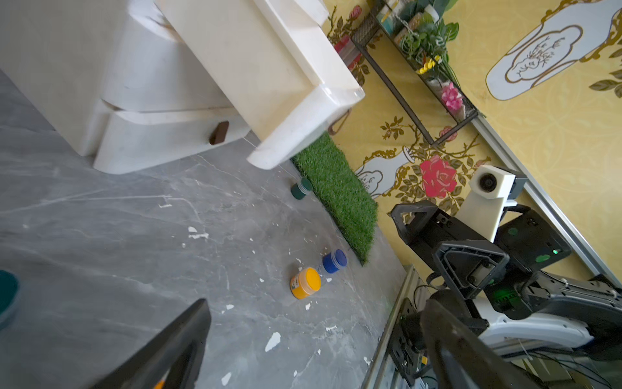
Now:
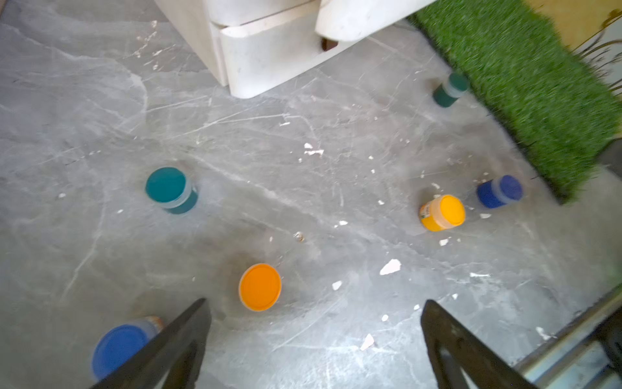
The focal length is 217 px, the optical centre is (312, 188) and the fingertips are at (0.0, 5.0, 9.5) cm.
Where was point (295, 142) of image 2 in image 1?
[178, 226]
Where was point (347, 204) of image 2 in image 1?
[233, 286]
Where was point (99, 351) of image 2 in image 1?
out of view
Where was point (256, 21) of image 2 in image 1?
[157, 112]
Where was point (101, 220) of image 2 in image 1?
out of view
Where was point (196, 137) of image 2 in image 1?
[23, 219]
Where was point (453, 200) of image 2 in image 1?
[313, 271]
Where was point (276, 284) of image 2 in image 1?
out of view
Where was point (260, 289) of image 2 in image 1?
out of view
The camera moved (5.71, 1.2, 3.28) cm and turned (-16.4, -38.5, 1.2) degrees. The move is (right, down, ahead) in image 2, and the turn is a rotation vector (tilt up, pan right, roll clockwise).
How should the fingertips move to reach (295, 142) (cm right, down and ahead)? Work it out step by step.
In image 1: (178, 226)
Lens distortion: small
Without the rotation = (178, 226) rotated by (16.4, 38.5, -1.2) degrees = (339, 161)
Parallax in x = 339 - 295 = 44 px
Pixels from centre = 339 - 312 = 27 px
Depth = (focal length * move right - pixels from centre * move ahead) / parallax = (217 * 5.71 - 27 * 3.28) / 44 = (1239.07 - 88.56) / 44 = 1150.51 / 44 = 26.1 cm
Right of the camera ≈ -2.0 cm
Down from the camera ≈ -5.2 cm
From the fingertips = (right, down, depth) - fingertips = (-2.0, -5.2, 26.1) - (0.0, 5.0, 9.5) = (-2.0, -10.2, 16.6) cm
Between the fingers? no
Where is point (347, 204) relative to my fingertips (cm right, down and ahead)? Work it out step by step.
In image 1: (233, 286)
Lens distortion: small
Without the rotation = (233, 286) rotated by (16.4, 38.5, -1.2) degrees = (387, 216)
Parallax in x = 387 - 347 = 40 px
Pixels from centre = 387 - 312 = 75 px
Depth = (focal length * move right - pixels from centre * move ahead) / parallax = (217 * 5.71 - 75 * 3.28) / 40 = (1239.07 - 246) / 40 = 993.07 / 40 = 24.8 cm
Right of the camera = (x - centre x) * depth / focal length = (347 - 312) * 24.8 / 217 = 4.0 cm
Down from the camera = (y - centre y) * depth / focal length = (204 - 188) * 24.8 / 217 = 1.8 cm
From the fingertips = (right, down, depth) - fingertips = (4.0, 1.8, 24.8) - (0.0, 5.0, 9.5) = (4.0, -3.2, 15.3) cm
Between the fingers? no
